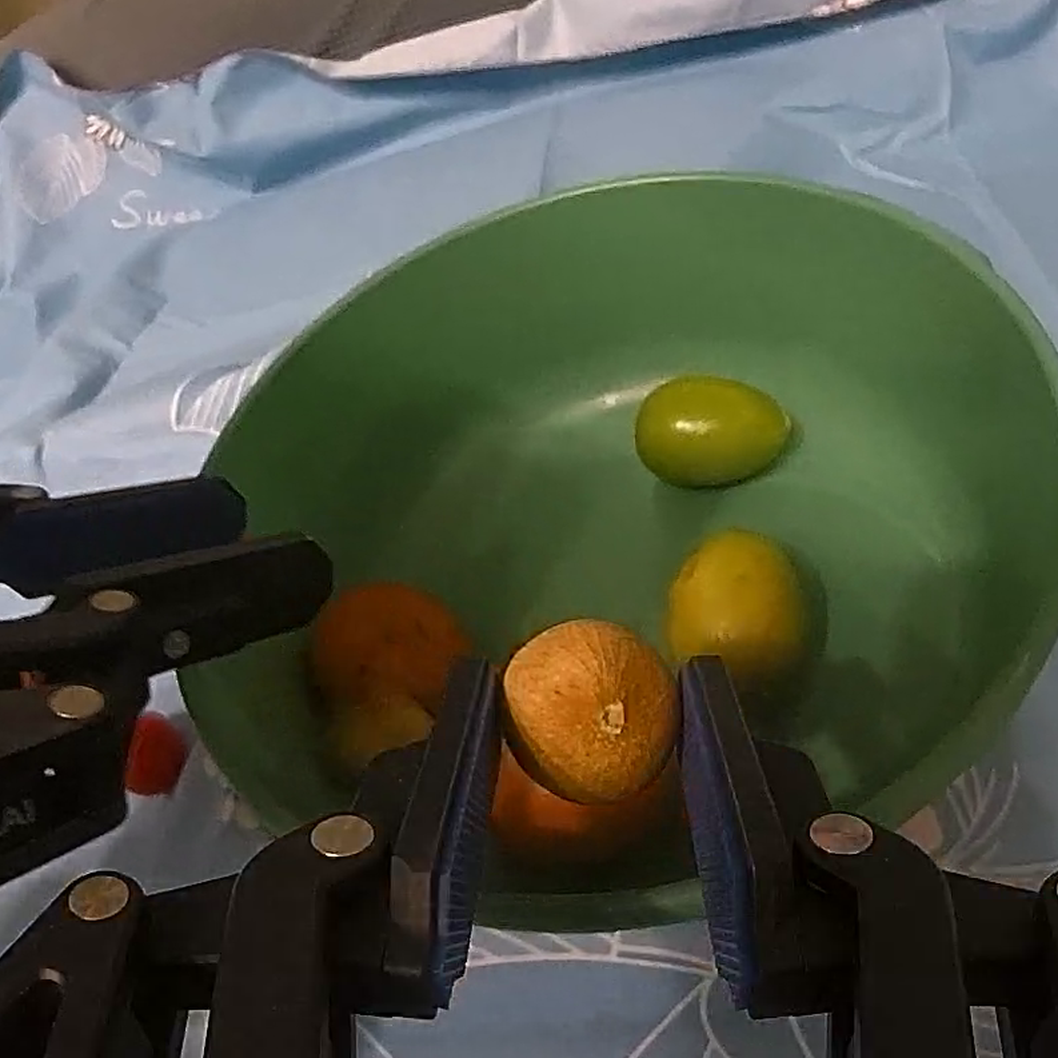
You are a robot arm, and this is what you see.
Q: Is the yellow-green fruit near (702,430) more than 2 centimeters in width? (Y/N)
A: Y
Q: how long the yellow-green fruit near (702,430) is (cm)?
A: 4.6 centimeters
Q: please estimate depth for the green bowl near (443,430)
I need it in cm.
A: 26.5 centimeters
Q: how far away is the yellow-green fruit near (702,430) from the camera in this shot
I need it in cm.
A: 23.7 centimeters
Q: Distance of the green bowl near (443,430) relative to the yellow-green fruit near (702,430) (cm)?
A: 8.5 centimeters
